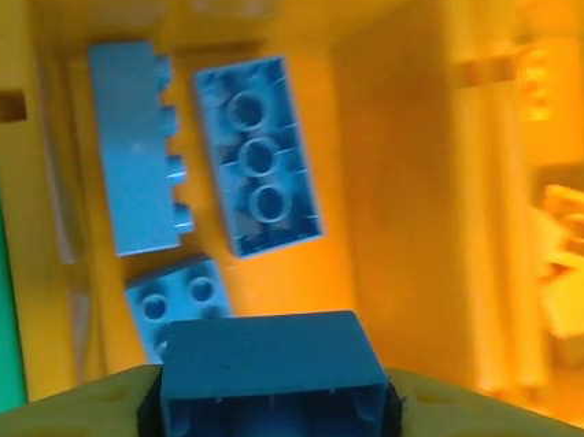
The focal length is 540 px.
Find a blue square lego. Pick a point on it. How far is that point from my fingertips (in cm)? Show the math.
Where the fingertips would meet: at (270, 393), depth ≈ 9.3 cm
Blue square lego: at (185, 291), depth ≈ 17.6 cm
Forward = object depth - fingertip depth = 17.6 - 9.3 = 8.3 cm
Right of the fingertips ≈ -2.7 cm
Down from the fingertips ≈ -0.4 cm
Straight-line distance = sqrt(forward^2 + right^2 + down^2) = sqrt(8.3^2 + (-2.7)^2 + (-0.4)^2) = 8.7 cm
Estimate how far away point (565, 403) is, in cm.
20.1
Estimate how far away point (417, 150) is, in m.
0.15
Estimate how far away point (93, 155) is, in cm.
18.0
